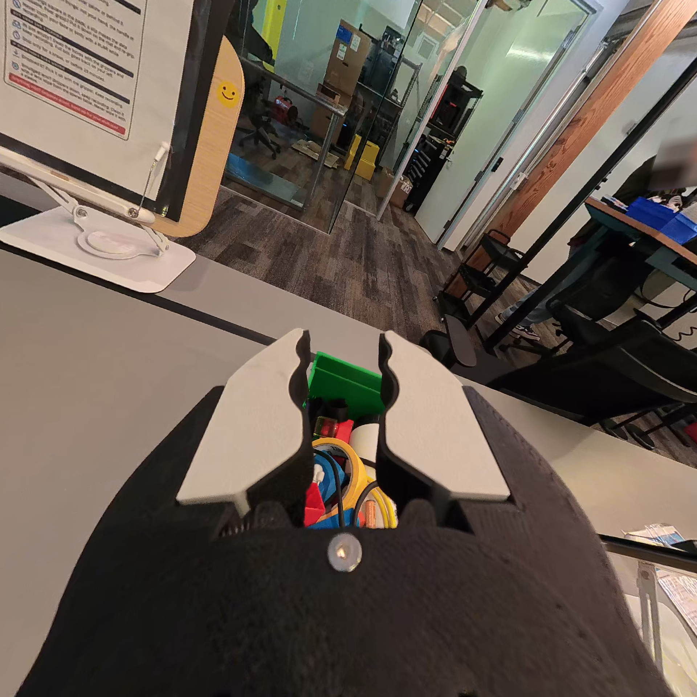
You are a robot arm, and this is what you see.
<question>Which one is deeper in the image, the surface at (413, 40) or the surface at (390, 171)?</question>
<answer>The surface at (390, 171).</answer>
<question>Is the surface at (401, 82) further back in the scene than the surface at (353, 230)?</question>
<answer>Yep.</answer>
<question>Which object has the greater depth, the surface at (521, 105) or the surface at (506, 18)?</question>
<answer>The surface at (506, 18).</answer>
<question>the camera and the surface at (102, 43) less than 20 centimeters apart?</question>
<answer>Nope.</answer>
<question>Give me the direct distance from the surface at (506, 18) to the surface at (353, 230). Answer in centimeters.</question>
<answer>374 centimeters.</answer>
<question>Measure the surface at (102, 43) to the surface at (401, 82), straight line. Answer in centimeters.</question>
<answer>598 centimeters.</answer>
